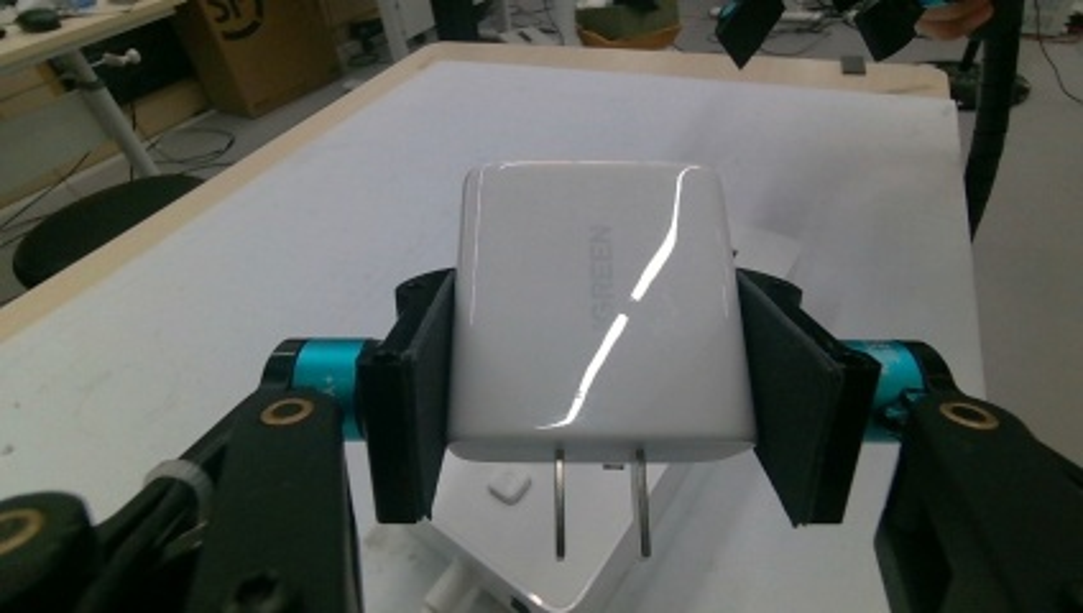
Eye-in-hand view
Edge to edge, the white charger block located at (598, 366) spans 5 cm.
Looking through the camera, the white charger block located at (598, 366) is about 9 cm away.
